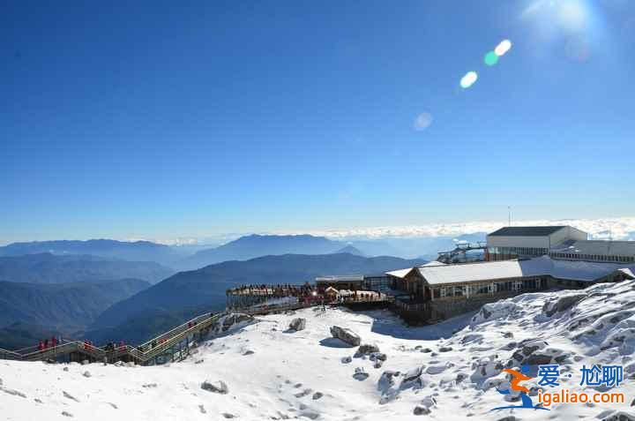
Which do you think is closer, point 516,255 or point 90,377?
point 90,377

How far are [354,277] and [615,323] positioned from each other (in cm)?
4052

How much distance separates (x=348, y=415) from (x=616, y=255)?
4926 centimetres

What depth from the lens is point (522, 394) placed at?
53.5 feet

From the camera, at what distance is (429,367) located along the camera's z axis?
75.7 ft

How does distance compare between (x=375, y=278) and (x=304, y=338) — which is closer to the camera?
(x=304, y=338)

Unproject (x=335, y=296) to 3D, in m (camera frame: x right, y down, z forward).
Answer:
(2.41, 11.42, 48.34)

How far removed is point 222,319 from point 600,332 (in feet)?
114

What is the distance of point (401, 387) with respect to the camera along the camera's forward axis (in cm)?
2252

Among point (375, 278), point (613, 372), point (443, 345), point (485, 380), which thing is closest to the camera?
point (613, 372)

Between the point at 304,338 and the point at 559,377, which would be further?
the point at 304,338

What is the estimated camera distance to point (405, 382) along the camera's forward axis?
22.7 meters

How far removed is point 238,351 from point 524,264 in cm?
3903

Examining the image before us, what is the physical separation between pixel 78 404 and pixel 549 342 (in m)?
23.6

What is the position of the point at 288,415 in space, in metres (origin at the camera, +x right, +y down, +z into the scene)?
(-1.74, 12.42, 21.97)

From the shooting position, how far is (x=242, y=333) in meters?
36.5

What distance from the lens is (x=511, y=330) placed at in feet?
91.9

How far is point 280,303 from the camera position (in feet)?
162

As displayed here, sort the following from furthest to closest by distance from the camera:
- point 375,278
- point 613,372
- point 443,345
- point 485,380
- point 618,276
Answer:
point 375,278 → point 618,276 → point 443,345 → point 485,380 → point 613,372

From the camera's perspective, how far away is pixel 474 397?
1817 cm

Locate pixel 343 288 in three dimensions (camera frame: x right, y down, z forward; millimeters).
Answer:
(4065, 12126, 56562)

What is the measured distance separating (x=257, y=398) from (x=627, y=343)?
66.9ft

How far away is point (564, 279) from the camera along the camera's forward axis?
144 ft
